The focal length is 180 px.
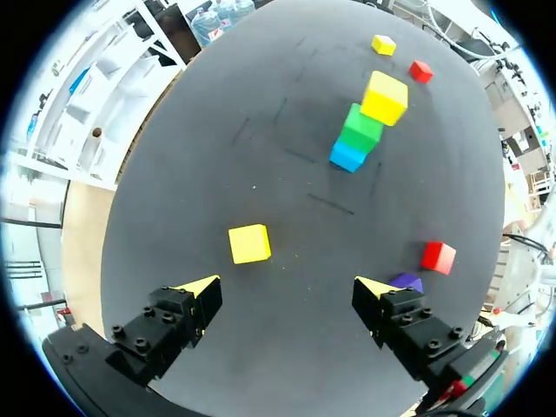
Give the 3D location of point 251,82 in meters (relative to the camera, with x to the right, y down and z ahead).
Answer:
(-0.048, -0.179, 0.204)

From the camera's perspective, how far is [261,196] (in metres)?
0.187

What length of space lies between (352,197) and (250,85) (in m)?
0.198

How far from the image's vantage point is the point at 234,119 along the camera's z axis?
7.82 inches

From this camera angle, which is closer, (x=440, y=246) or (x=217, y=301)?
(x=217, y=301)

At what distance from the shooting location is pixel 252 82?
0.204 meters

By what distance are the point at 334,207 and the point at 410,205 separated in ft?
0.311

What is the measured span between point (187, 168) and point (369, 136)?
0.655 ft

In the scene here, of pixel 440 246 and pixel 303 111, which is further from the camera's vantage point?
pixel 303 111

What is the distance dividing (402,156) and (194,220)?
0.842ft

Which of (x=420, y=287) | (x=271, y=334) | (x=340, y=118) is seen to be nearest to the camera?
(x=420, y=287)

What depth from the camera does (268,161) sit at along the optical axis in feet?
0.625

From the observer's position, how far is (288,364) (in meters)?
0.165

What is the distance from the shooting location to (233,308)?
176 mm

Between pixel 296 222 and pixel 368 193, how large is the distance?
3.28 inches

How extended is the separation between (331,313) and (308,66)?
32.3 cm

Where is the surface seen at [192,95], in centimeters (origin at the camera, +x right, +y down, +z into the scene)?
(-14.2, -17.5, 20.8)

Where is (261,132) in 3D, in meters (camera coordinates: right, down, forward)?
(-0.028, -0.091, 0.195)

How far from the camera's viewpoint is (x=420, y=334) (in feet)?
0.139

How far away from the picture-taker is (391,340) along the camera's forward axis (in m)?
0.054

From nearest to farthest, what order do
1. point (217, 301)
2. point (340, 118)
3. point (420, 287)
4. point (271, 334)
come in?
point (217, 301) → point (420, 287) → point (271, 334) → point (340, 118)

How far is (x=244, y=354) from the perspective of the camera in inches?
6.67
